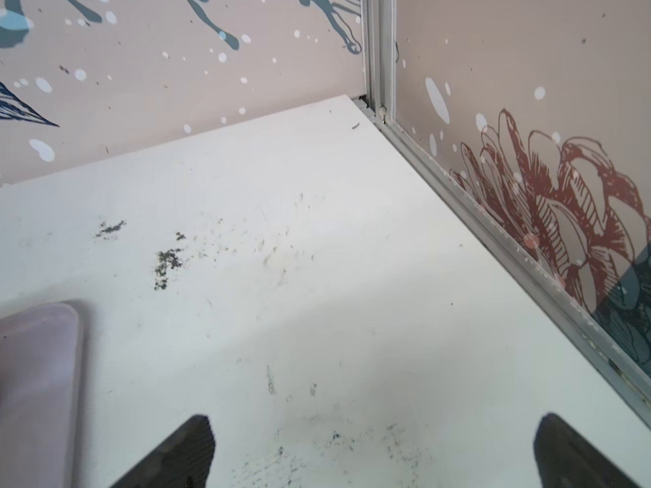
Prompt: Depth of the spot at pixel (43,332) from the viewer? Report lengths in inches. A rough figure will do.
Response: 12

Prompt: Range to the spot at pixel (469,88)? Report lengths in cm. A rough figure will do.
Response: 34

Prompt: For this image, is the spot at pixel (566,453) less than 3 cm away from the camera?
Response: No

